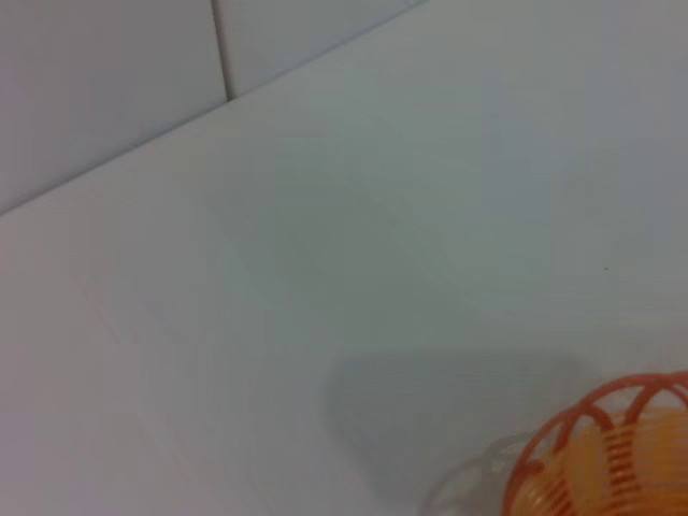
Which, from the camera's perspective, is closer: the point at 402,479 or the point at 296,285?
the point at 402,479

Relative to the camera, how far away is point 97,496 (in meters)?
0.229

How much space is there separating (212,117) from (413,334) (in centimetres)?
17.0

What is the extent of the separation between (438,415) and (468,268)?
73mm

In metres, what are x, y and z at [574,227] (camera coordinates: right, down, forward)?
(0.109, -0.016, 0.302)

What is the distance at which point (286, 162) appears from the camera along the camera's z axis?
33.3 cm

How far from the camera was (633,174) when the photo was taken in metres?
0.322

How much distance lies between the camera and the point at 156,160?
33.4cm

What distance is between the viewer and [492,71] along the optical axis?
14.85 inches

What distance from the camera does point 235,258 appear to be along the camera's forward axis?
0.295m

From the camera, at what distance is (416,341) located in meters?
0.265

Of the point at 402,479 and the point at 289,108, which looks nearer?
the point at 402,479

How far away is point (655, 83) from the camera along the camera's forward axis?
0.367 m

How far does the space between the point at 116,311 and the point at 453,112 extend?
202 millimetres

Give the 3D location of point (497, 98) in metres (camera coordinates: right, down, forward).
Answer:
(0.088, -0.090, 0.362)

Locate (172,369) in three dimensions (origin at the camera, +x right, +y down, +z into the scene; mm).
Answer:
(-65, 43, 260)

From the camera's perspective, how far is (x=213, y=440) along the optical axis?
0.241 m

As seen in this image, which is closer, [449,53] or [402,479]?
[402,479]

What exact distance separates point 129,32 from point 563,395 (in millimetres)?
239

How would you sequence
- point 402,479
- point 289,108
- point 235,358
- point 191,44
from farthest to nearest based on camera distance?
point 289,108, point 191,44, point 235,358, point 402,479

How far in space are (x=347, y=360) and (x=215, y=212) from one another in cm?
10.3

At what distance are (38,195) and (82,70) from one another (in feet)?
0.216

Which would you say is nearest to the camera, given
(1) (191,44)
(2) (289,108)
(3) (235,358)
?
(3) (235,358)
